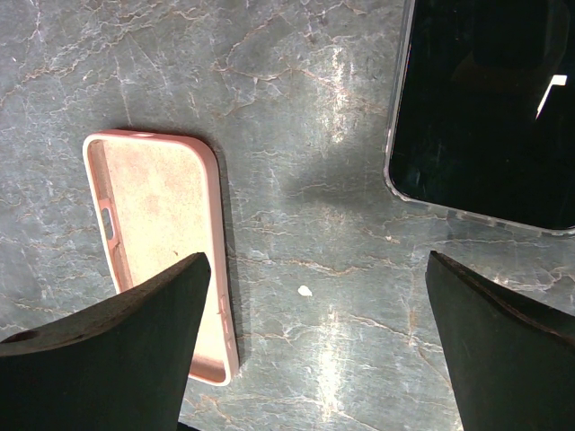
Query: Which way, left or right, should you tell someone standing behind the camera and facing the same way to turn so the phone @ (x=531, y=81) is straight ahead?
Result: Right
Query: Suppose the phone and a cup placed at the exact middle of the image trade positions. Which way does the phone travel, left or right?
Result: Left
